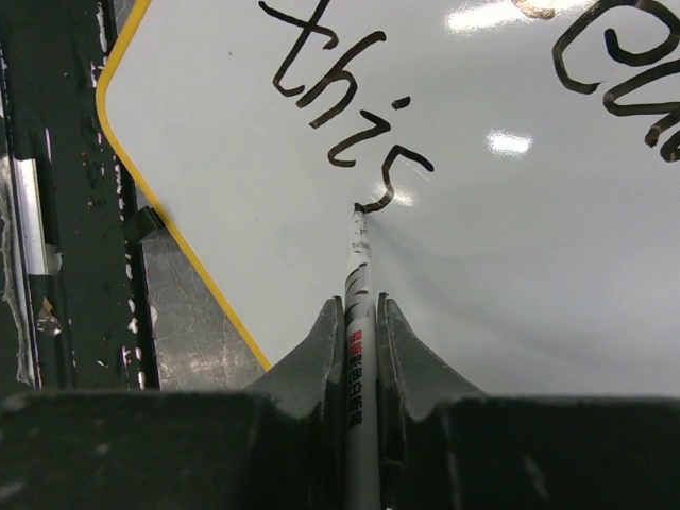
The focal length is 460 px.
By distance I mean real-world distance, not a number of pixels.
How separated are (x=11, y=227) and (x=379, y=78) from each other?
0.801 feet

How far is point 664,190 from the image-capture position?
5.06 inches

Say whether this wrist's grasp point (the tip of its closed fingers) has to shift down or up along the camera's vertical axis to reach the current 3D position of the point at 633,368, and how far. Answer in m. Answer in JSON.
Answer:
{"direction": "down", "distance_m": 0.022}

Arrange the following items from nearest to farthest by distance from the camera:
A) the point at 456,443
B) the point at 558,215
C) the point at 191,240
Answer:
the point at 456,443, the point at 558,215, the point at 191,240

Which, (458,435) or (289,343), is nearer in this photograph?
(458,435)

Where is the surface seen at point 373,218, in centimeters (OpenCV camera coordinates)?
(1.4, -1.5, 18.7)

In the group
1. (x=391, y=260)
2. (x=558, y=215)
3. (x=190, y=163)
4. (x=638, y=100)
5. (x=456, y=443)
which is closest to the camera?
(x=456, y=443)

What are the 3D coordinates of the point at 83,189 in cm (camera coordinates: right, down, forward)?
(-15.4, -3.9, 28.6)

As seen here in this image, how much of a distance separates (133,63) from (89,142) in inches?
3.25

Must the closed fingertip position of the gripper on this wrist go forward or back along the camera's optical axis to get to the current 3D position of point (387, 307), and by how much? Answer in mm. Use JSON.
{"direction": "back", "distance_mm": 20}

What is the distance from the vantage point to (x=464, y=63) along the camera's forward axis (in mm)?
146

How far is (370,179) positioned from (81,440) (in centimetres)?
15.7

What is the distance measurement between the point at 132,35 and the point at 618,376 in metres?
0.253

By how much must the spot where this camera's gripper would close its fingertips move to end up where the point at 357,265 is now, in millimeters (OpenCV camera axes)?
(-2, -14, 3)

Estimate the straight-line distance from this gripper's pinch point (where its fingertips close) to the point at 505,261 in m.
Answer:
0.055

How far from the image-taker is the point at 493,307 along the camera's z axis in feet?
0.564

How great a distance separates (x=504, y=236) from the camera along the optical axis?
0.160 m

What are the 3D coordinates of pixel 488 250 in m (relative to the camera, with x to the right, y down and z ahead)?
(0.055, -0.002, 0.165)

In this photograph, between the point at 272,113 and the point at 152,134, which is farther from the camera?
the point at 152,134

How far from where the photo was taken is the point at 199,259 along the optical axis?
0.258 meters

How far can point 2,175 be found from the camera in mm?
282

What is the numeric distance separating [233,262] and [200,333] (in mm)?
67

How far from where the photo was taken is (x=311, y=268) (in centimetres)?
21.5

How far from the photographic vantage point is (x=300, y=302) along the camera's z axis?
22.8 cm

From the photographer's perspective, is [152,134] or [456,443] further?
[152,134]

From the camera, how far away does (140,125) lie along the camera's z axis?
0.793 feet

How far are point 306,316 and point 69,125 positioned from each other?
0.191 meters
